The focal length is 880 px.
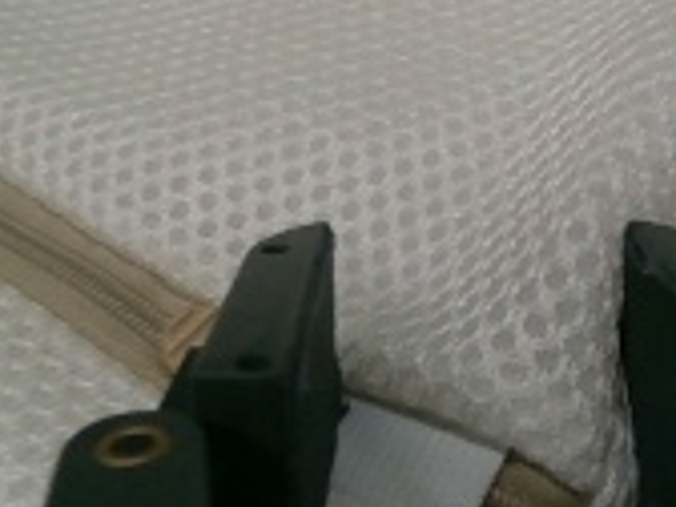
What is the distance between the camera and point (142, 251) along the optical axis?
0.154 m

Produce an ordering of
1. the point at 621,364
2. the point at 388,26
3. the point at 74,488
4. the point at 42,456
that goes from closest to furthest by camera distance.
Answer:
the point at 74,488
the point at 621,364
the point at 42,456
the point at 388,26

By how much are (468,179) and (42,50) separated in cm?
9.8

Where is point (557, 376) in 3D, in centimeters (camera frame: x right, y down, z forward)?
(2.7, 1.5, 10.6)

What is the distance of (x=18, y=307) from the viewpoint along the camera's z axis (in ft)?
0.529

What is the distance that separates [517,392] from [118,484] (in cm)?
5.6

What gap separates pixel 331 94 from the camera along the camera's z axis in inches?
6.61

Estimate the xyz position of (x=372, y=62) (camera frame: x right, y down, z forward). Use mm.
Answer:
(7, -37, 170)

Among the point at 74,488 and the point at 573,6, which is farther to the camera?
the point at 573,6

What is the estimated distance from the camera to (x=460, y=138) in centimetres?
15.6

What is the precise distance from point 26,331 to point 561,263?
94mm

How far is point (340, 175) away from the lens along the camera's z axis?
155 mm

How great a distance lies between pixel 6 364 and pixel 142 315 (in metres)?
0.026

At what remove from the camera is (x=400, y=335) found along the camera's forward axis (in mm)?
126

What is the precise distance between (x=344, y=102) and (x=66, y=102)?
0.056 metres

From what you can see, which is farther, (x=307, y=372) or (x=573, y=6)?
(x=573, y=6)

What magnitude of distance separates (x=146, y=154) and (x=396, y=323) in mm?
65

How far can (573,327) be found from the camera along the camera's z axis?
10.9 cm

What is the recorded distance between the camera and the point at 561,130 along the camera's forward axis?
144 mm

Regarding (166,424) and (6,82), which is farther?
(6,82)

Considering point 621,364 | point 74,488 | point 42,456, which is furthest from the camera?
point 42,456

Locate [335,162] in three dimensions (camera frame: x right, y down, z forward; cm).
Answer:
(0.0, -1.6, 15.8)

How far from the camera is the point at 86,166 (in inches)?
6.61
